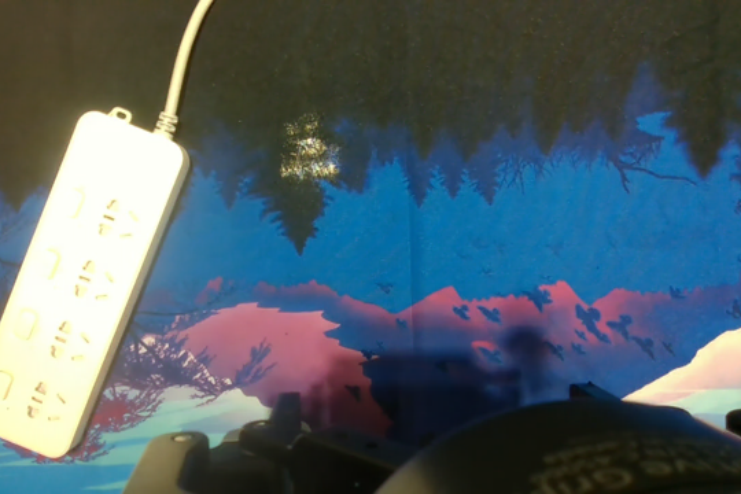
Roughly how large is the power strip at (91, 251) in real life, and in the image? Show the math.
True span ≈ 21.8 cm
Opposite edges: (15, 444), (140, 129)
Apparent span = √((140 - 15)² + (444 - 129)²) = 339 px
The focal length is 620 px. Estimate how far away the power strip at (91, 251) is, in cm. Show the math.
Depth = focal length · true span / apparent span = 620 · 21.8 / 339 = 39.9 cm
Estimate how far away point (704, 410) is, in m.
0.429
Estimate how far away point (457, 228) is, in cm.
42.6
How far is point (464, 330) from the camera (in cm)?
42.8
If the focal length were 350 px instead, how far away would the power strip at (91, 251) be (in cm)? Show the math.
Depth = focal length · true span / apparent span = 350 · 21.8 / 339 = 22.5 cm
